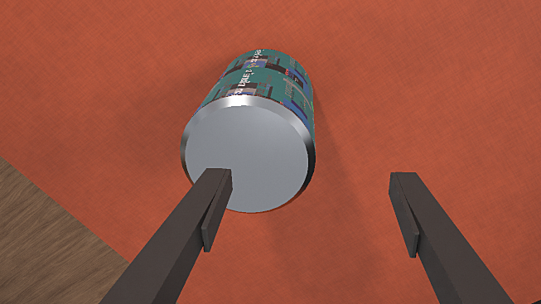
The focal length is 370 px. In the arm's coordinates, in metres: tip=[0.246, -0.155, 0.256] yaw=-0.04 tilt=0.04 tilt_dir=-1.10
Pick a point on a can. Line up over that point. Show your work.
Can: pixel (255, 132)
Going straight down, the gripper lands at: (308, 67)
Offset right in the image ≈ -0.028 m
Offset up in the image ≈ -0.003 m
Image right, in the arm's axes = (cos(yaw), sin(yaw)) = (cos(-0.04), sin(-0.04)) = (0.999, -0.040)
Image up, in the arm's axes = (-sin(yaw), cos(yaw)) = (0.040, 0.999)
Move = offset right · image right + offset up · image up = -0.028 · (0.999, -0.040) + (-0.003) · (0.040, 0.999) = (-0.028, -0.002) m
Target = tip + move = (0.246, -0.155) + (-0.028, -0.002) = (0.218, -0.157) m
Distance to move = √((-0.028)² + (-0.002)²) = 0.028 m
Already lined up (within 0.02 m)? 0.028 ≥ 0.02, so no
